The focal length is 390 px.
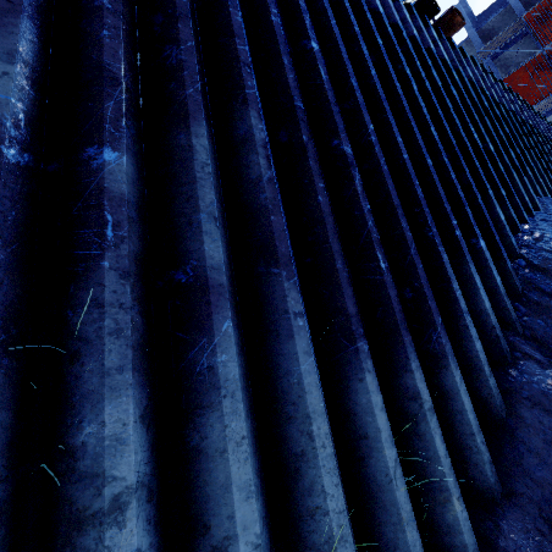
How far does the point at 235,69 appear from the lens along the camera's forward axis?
9.40 ft

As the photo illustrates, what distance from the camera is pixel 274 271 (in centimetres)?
234

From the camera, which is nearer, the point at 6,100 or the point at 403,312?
the point at 6,100

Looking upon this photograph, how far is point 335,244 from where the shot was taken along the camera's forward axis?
274cm

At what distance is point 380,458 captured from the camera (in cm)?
231

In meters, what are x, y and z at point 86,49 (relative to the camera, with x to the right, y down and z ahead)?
(-1.09, -1.31, 2.14)

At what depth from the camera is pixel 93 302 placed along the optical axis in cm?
166

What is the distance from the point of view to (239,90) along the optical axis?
2.79m

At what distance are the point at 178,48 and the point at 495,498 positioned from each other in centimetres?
373

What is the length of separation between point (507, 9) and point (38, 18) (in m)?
45.9

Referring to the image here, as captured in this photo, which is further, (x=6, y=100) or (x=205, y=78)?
(x=205, y=78)

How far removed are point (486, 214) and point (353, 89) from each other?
2.36 m

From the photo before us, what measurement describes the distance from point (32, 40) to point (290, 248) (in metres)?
1.80

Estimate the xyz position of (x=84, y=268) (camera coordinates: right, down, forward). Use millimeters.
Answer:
(-833, -42, 1717)

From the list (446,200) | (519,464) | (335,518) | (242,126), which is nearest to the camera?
(335,518)

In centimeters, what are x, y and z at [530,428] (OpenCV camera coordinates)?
(195, 115, 311)

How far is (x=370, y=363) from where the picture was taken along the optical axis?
8.24ft

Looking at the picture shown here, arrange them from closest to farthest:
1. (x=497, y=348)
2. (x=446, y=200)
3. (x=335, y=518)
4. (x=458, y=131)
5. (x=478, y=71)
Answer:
(x=335, y=518), (x=497, y=348), (x=446, y=200), (x=458, y=131), (x=478, y=71)

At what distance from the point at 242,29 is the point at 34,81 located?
6.04 ft

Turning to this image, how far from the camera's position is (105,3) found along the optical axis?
226 cm

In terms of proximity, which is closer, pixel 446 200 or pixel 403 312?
pixel 403 312

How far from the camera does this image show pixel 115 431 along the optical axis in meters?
1.53

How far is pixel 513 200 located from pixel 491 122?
2.17m
